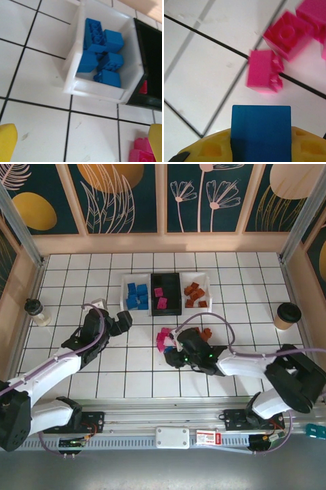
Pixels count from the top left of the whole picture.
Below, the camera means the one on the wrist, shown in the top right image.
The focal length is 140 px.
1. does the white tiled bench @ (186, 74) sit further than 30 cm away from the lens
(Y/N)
N
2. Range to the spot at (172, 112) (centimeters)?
18.2 cm
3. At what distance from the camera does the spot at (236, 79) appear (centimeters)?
15.5 cm
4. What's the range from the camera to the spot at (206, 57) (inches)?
7.1 in
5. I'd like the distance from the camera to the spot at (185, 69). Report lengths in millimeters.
190 mm
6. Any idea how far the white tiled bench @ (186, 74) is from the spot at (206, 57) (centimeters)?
3.6 cm
